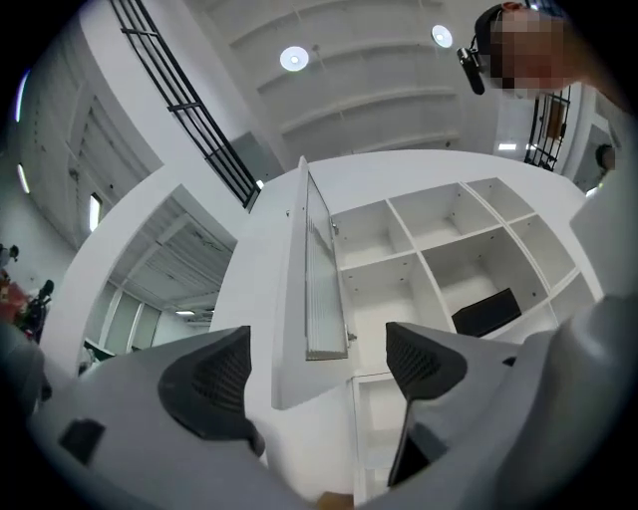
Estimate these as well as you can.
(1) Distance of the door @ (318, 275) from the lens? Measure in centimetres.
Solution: 29 cm
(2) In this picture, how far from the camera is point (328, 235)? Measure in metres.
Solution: 0.50 m
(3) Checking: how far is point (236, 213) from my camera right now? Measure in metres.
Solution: 1.50 m
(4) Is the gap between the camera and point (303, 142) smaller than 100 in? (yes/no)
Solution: no
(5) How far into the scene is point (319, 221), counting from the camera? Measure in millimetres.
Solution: 435 mm
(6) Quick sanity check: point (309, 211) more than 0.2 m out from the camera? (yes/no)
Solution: yes
